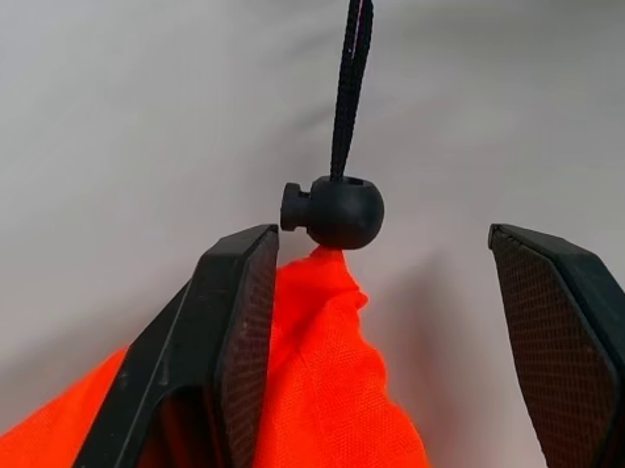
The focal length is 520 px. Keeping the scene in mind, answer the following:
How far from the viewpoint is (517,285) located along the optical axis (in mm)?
90

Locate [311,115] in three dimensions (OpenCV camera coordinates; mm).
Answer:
(0, -34, 147)

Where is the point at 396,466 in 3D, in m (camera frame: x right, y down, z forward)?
(0.015, 0.041, 0.093)

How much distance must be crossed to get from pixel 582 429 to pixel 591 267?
22 millimetres

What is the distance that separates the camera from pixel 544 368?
0.252 ft

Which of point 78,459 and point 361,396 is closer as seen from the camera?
point 78,459

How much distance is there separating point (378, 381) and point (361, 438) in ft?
0.040

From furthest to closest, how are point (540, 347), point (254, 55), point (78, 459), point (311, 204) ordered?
point (254, 55) > point (311, 204) > point (540, 347) > point (78, 459)

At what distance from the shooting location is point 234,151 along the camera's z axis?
153 millimetres

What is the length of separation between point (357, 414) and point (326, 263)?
1.25 inches

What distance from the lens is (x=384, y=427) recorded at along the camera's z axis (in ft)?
0.322

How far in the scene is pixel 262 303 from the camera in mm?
90

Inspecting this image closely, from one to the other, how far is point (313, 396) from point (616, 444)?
54 millimetres

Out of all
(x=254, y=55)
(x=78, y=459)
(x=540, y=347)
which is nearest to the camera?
(x=78, y=459)

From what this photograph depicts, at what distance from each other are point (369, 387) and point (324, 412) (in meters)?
0.010

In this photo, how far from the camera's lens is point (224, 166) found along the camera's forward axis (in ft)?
0.498

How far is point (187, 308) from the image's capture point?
0.071 metres

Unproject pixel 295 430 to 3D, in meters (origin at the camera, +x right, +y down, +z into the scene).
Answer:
(-0.003, 0.035, 0.095)

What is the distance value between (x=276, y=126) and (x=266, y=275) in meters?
0.068

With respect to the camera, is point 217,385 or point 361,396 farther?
point 361,396

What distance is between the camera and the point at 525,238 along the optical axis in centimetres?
8.8

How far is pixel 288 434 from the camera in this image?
0.309 feet

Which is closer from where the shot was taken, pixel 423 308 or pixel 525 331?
pixel 525 331
